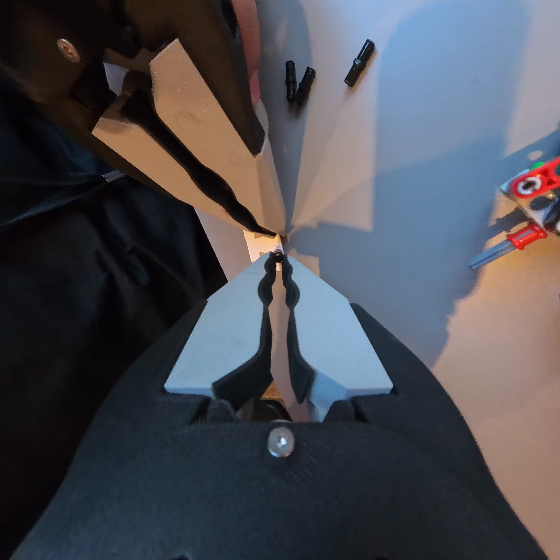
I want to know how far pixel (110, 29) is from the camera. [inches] Approximately 2.6 in.
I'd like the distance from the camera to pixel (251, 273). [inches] Approximately 4.5 in.
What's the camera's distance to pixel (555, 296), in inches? Approximately 3.8 in.
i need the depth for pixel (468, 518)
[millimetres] Approximately 40 mm.
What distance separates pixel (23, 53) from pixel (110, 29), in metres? Approximately 0.034 m.
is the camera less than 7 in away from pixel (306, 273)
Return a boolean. True
